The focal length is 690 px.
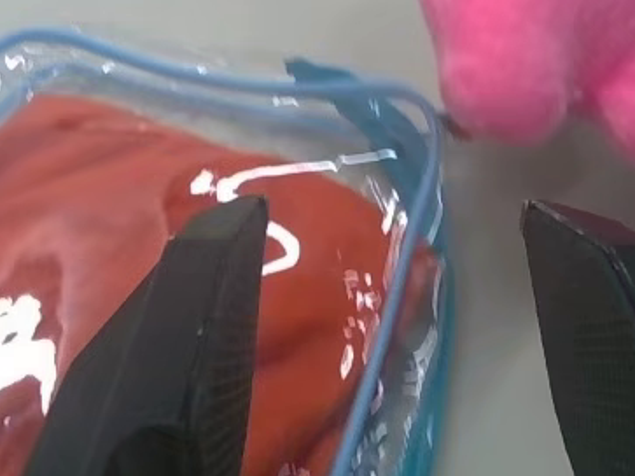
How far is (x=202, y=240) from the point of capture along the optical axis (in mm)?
80

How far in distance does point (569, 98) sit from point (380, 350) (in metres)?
0.079

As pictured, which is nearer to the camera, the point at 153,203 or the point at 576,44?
the point at 576,44

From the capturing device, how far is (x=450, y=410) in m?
0.188

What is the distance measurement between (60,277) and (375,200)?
9.6cm

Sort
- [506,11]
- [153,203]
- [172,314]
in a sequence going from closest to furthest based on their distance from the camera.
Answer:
[172,314] → [506,11] → [153,203]

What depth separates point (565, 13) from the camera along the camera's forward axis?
0.151 m

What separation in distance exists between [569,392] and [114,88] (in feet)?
0.764

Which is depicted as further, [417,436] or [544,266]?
[417,436]

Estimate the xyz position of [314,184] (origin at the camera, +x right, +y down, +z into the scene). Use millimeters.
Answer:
(-1, -16, 210)

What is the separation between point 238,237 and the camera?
0.083m

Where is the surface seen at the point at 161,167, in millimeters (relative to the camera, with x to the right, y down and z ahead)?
(-50, -23, 223)

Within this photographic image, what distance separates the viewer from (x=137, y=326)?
70 mm

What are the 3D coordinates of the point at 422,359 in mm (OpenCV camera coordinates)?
(29, 33, 192)

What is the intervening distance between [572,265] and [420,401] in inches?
4.35

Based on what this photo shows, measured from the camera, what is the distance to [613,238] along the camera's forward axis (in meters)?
0.077

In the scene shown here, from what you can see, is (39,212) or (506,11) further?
(39,212)

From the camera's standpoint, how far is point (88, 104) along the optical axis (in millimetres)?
249

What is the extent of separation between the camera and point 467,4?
0.503ft

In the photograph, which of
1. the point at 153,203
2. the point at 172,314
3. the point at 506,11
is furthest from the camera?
the point at 153,203

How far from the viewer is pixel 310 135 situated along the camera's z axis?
0.242 meters

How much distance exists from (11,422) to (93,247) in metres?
0.052
